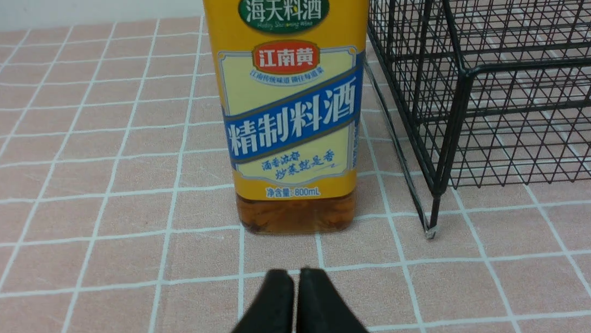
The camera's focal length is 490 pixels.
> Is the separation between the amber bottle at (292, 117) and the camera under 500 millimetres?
Yep.
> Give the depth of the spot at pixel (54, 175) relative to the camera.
It's 35.3 centimetres away.
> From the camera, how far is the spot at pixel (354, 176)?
Looks like 27.9 centimetres.
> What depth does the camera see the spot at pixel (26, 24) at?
That's 52.6 centimetres.
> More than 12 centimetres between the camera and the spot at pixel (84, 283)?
Yep.
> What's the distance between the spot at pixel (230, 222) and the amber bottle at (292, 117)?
Roughly 9.8 centimetres in a straight line.
